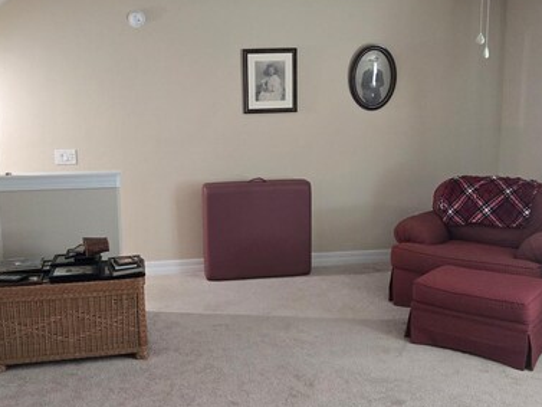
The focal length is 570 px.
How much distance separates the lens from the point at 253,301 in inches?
165

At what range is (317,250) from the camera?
16.8 feet

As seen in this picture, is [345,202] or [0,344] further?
[345,202]

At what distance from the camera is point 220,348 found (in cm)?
338

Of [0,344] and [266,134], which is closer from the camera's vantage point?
[0,344]

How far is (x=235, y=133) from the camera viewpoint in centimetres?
482

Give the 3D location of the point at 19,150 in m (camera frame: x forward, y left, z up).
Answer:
(4.47, 2.06, 0.44)

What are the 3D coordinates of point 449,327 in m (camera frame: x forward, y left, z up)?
(3.32, -1.00, -0.70)

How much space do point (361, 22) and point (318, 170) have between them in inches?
51.2

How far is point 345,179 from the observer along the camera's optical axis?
16.6ft

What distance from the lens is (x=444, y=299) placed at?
3304 mm

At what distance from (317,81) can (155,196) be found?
1.69m

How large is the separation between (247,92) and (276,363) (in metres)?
2.42

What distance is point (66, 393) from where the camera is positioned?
2.83 metres

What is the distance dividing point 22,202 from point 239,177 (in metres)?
1.95

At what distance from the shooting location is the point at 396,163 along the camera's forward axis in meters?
5.13

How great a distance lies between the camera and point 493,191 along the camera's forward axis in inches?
167

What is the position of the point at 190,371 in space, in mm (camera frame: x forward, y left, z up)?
(3085, 444, -919)

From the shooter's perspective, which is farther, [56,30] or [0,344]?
[56,30]

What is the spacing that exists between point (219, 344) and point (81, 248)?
1.03 meters

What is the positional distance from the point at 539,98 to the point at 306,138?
1.84 meters
